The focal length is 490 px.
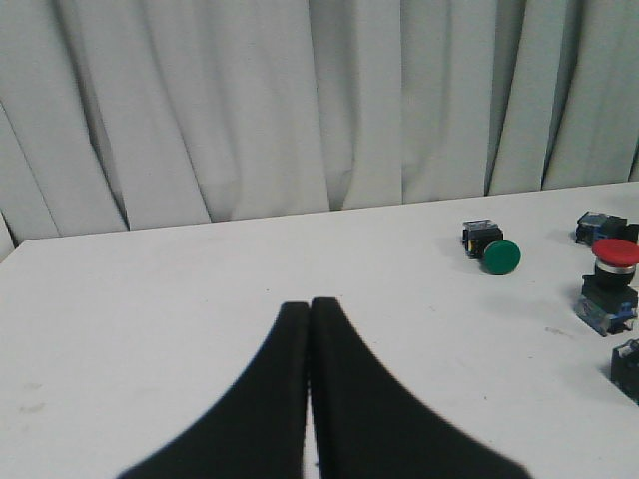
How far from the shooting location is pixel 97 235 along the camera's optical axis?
0.681 metres

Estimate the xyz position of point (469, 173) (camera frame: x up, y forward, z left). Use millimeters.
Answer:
(62, 682, -208)

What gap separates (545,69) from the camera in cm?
60.7

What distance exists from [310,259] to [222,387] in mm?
207

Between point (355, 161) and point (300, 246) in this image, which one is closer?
point (300, 246)

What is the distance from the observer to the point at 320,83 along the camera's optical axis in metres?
0.623

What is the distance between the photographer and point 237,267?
567mm

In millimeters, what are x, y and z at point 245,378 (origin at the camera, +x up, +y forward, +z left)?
(-27, 83, 13)

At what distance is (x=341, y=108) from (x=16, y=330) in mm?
440

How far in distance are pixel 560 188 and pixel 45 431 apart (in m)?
0.681

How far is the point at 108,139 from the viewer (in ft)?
2.073

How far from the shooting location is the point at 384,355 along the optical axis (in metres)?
0.417

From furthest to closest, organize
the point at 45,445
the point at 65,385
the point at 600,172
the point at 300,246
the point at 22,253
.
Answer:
the point at 600,172 → the point at 22,253 → the point at 300,246 → the point at 65,385 → the point at 45,445

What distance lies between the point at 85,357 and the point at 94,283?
0.135 meters

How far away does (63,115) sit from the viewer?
604mm

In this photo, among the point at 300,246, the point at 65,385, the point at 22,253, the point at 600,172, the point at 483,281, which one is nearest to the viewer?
the point at 65,385

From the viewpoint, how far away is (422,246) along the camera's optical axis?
1.903 feet

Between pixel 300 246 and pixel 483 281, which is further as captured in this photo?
pixel 300 246

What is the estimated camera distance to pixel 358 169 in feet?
2.156

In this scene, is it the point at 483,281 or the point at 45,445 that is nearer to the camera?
the point at 45,445

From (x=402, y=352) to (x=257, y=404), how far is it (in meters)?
0.364

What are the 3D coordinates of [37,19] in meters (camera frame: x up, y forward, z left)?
(0.223, 0.554, 0.318)

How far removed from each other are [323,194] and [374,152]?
91 millimetres
